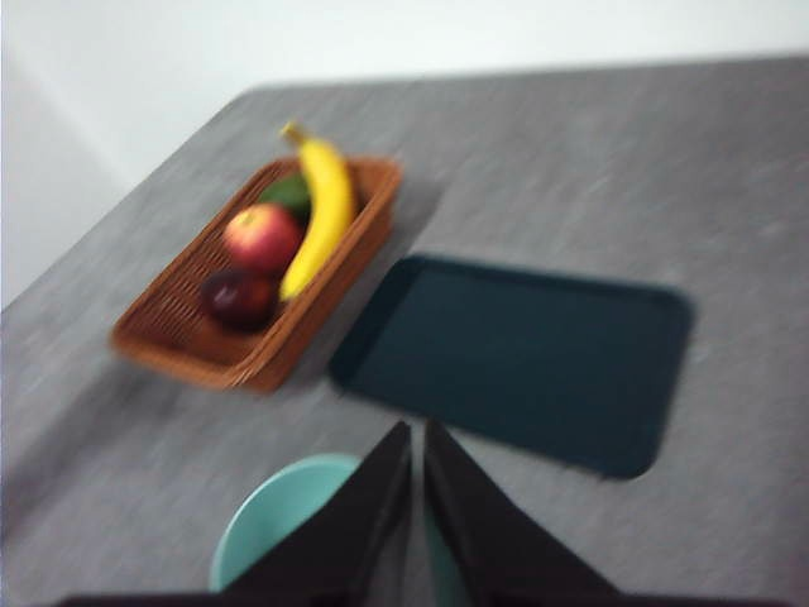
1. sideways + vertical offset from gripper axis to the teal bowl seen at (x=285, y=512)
Shift 8.7 centimeters left and 19.6 centimeters down.
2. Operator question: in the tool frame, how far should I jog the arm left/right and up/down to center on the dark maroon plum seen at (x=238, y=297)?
You'd move 16.0 centimeters left and 11.2 centimeters down.
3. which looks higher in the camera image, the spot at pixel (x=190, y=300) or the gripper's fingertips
In the camera image, the spot at pixel (x=190, y=300) appears higher than the gripper's fingertips.
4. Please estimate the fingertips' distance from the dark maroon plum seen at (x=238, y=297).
42.8 centimeters, roughly.
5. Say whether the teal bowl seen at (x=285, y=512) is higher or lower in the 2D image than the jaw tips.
The teal bowl seen at (x=285, y=512) is lower in the 2D image.
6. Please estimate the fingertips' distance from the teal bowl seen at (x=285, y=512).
29.3 centimeters, roughly.
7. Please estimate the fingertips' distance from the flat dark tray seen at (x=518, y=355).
33.2 centimeters, roughly.
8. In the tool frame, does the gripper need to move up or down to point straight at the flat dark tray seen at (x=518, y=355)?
The gripper should go down.
